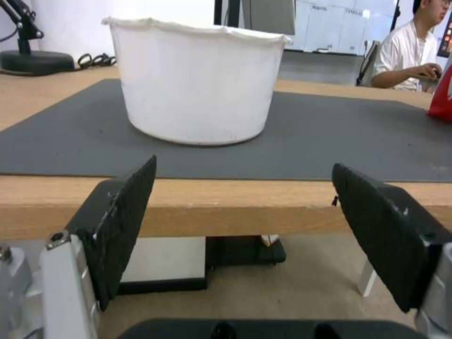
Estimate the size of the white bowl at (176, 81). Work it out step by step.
Physical size ≈ 18.7 cm
Edges: (120, 75), (272, 92)
Apparent size = √((272 − 120)² + (92 − 75)²) = 153 px
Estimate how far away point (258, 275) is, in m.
1.188
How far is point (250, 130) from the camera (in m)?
0.301
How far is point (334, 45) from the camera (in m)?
2.858
